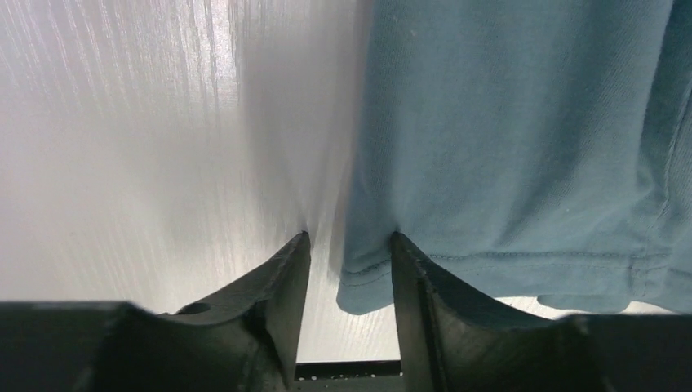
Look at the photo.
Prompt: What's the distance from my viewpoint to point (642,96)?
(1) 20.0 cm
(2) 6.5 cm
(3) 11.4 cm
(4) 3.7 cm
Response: (3)

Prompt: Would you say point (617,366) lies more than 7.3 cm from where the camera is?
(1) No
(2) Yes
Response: (1)

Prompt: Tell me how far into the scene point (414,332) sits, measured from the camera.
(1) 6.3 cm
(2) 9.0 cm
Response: (2)

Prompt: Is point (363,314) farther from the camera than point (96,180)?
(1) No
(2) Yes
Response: (2)

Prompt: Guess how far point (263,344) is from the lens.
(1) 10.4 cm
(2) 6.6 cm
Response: (2)

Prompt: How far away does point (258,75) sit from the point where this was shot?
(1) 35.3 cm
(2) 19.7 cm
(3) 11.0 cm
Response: (3)

